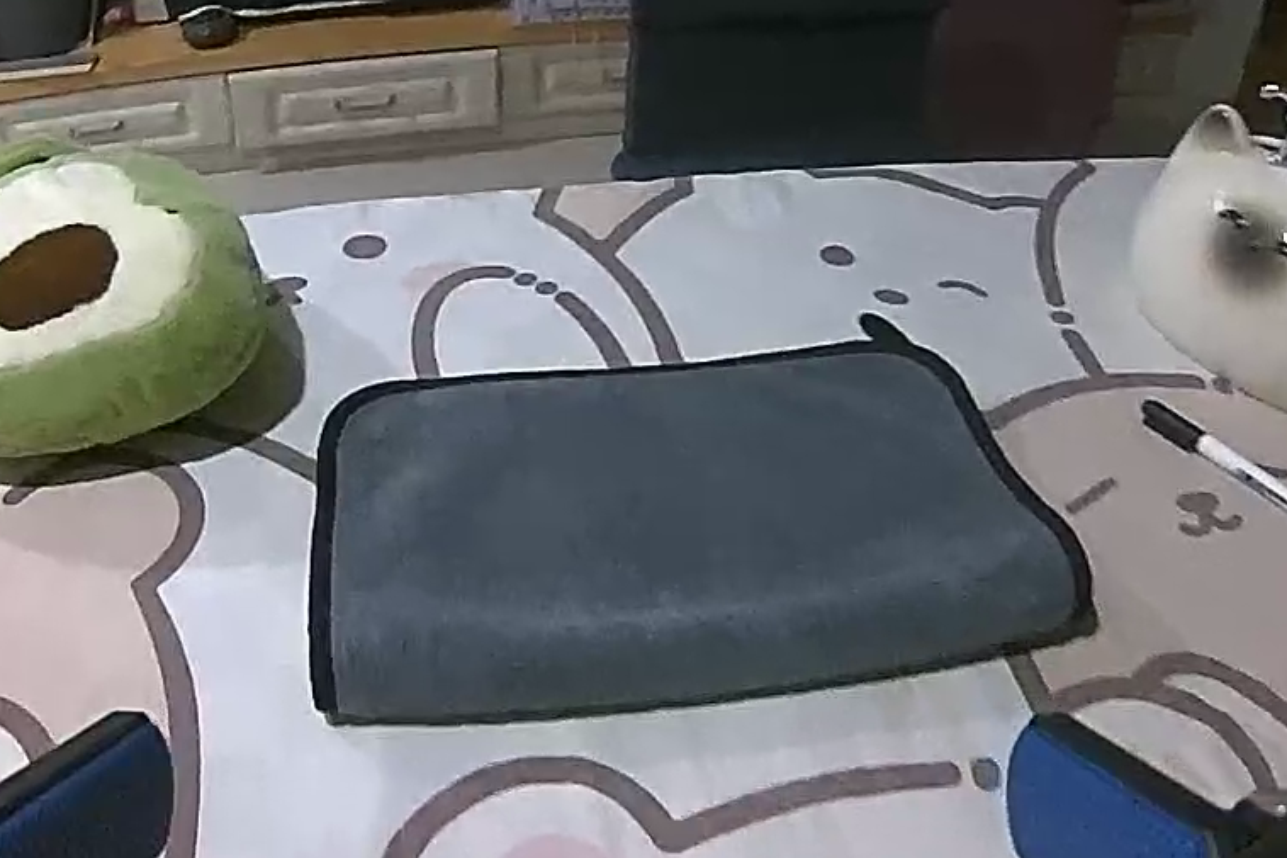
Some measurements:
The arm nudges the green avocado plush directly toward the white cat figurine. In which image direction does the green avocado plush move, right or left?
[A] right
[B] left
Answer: [A] right
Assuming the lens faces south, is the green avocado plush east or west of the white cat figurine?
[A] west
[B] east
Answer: [B] east
